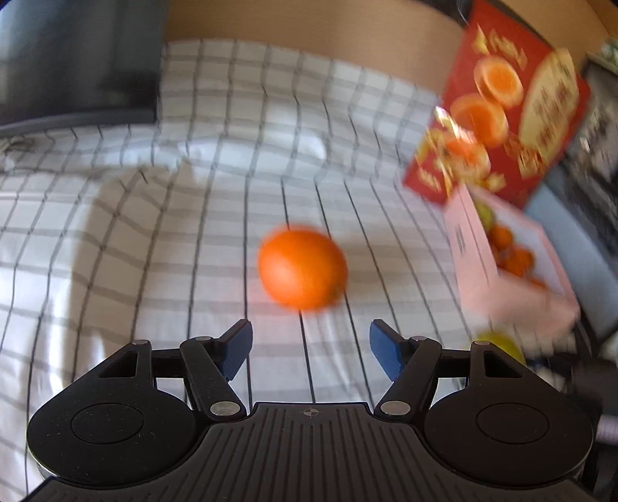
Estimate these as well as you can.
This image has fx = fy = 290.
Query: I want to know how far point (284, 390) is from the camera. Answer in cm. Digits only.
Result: 19.8
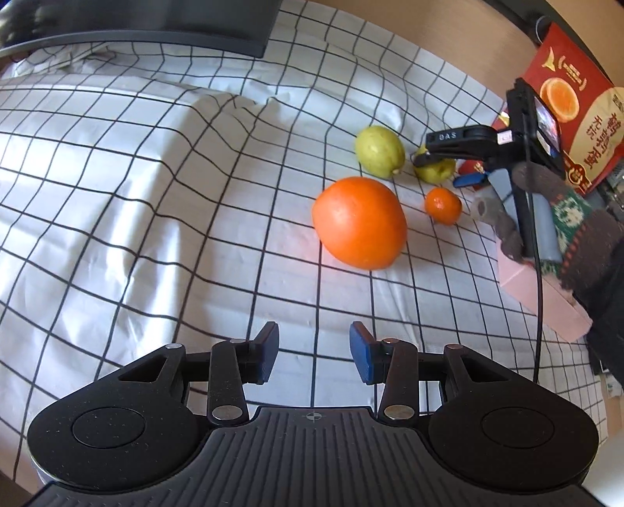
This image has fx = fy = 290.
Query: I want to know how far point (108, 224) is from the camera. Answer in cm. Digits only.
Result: 17.7
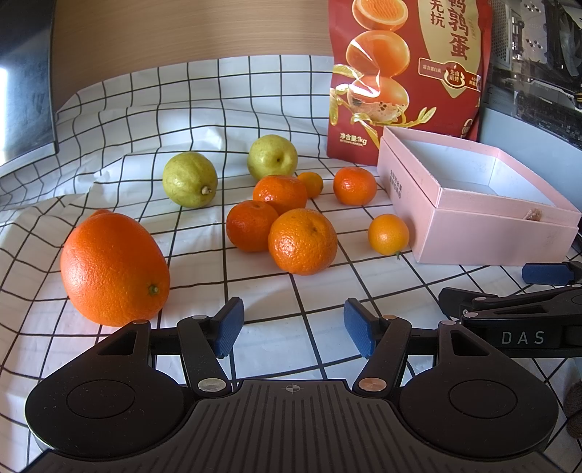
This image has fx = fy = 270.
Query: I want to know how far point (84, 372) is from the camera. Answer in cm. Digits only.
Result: 5.3
